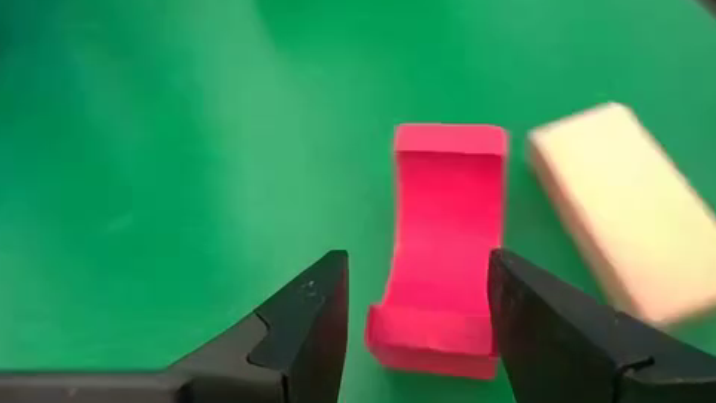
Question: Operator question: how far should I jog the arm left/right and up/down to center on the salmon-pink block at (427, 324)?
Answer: Go 2 millimetres right and 12 millimetres down.

